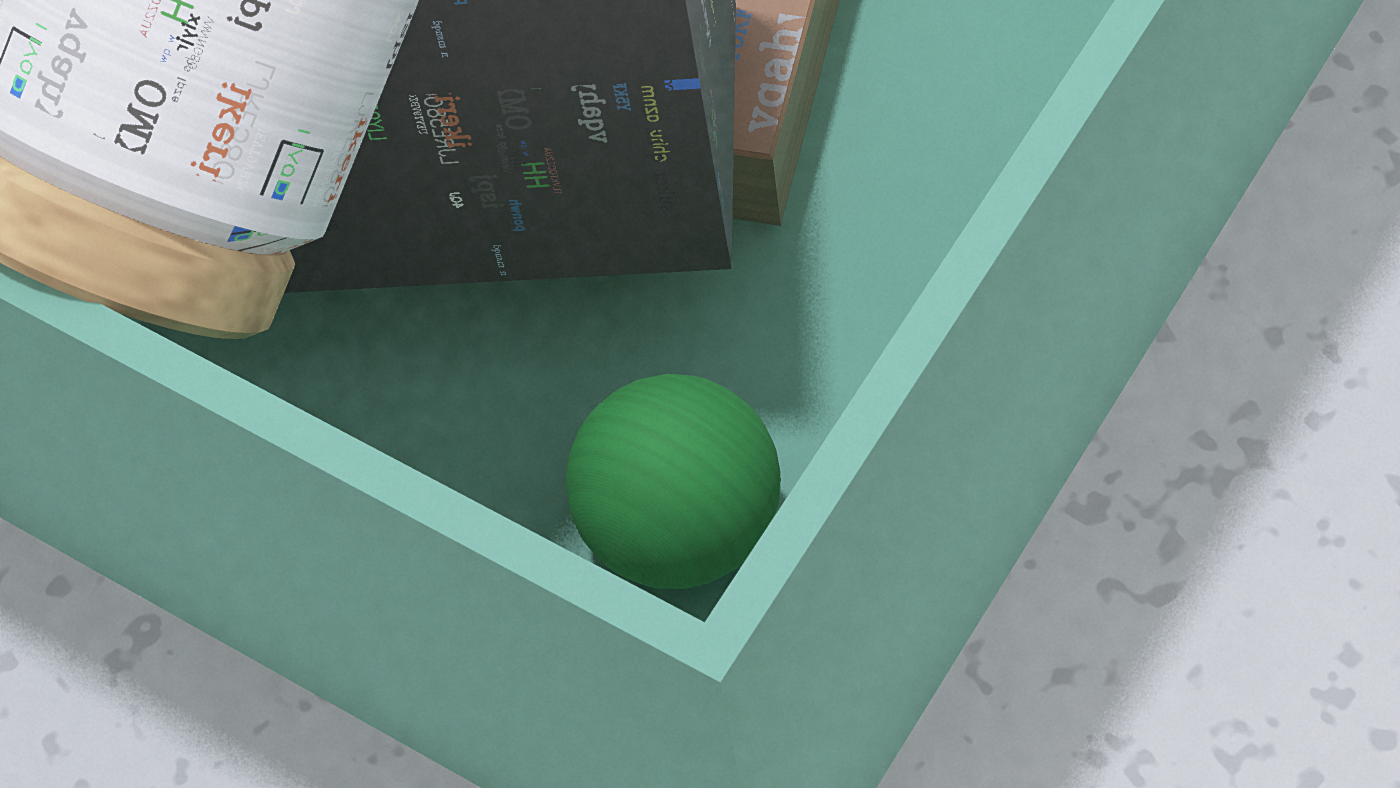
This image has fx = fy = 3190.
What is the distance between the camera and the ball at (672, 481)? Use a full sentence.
The ball at (672, 481) has a depth from the camera of 57.2 centimeters.
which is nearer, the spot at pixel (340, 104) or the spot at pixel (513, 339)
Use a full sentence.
Out of the spot at pixel (340, 104) and the spot at pixel (513, 339), closest to the camera is the spot at pixel (340, 104).
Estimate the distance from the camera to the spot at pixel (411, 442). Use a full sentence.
The depth at the spot at pixel (411, 442) is 62.3 centimeters.
